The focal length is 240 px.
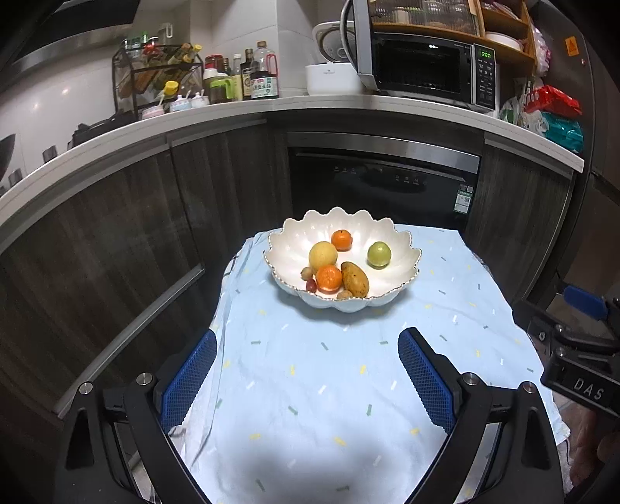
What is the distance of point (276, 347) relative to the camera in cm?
33.2

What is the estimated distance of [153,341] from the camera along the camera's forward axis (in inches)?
19.06

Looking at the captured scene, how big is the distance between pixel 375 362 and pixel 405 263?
202 millimetres

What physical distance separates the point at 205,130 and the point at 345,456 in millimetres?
662

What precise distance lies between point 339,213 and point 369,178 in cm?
21.6

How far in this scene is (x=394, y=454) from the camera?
0.193m

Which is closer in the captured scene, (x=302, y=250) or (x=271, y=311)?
(x=271, y=311)

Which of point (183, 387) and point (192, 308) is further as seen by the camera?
point (192, 308)

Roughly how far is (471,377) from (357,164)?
0.673 metres

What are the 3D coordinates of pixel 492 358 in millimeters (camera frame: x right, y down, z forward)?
(291, 148, 267)

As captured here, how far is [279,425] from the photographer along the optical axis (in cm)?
23.6

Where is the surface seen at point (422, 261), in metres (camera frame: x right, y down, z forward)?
(0.253, -0.005, 0.478)

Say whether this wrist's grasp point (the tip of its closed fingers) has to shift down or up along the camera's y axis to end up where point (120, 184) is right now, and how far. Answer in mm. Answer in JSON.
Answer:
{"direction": "up", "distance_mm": 184}

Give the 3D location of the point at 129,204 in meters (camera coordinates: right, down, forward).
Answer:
(-0.349, -0.117, 0.363)

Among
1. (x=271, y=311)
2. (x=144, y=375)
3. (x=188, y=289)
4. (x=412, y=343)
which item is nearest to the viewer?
(x=144, y=375)

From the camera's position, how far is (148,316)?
0.463 meters

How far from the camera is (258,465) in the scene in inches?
7.57

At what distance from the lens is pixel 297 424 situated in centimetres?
23.6

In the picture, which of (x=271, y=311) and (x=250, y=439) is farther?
(x=271, y=311)

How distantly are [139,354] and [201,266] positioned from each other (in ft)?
0.948

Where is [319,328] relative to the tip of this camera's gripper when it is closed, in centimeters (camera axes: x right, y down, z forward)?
(2.0, 6.5, 22.9)

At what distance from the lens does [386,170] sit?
0.613 metres

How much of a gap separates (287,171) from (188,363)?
2.536 ft

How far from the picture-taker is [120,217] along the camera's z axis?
1.157 feet

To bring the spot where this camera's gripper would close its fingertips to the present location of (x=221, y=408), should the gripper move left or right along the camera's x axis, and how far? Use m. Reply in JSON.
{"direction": "left", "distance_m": 0.109}

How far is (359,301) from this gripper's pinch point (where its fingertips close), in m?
0.199

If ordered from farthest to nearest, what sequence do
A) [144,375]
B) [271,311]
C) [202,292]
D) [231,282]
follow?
1. [202,292]
2. [231,282]
3. [271,311]
4. [144,375]
